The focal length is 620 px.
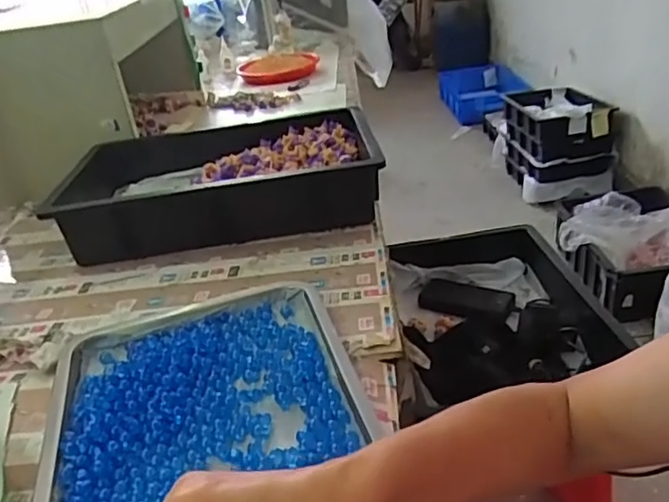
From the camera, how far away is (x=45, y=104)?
107.9 centimetres

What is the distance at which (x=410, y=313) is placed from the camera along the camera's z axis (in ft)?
3.41

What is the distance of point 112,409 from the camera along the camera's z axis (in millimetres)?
524

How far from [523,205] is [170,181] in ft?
5.04

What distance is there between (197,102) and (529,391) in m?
1.27

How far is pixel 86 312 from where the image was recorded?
2.368 feet

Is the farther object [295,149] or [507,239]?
[507,239]

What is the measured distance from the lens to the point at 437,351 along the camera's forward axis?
0.89 meters

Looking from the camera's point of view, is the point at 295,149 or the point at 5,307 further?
the point at 295,149

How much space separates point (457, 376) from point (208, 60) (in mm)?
1338

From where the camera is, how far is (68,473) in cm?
47.2

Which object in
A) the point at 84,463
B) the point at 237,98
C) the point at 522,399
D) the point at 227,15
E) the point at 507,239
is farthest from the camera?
the point at 227,15

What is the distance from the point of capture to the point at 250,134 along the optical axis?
3.428 ft

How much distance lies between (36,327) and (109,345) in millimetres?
138

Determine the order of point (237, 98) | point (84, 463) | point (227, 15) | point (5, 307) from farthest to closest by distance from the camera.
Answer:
point (227, 15) → point (237, 98) → point (5, 307) → point (84, 463)

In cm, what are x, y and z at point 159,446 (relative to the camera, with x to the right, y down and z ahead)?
(-14.2, 15.9, 49.6)

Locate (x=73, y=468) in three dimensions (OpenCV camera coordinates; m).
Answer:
(-0.202, 0.169, 0.475)

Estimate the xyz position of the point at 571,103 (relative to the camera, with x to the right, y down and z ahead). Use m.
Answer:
(0.829, -0.514, 2.185)

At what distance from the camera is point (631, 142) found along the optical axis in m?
2.16

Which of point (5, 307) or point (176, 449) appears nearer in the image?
point (176, 449)

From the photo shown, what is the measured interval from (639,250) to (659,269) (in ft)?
0.58

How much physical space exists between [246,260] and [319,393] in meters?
0.31

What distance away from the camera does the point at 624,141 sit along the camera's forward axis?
2.15m
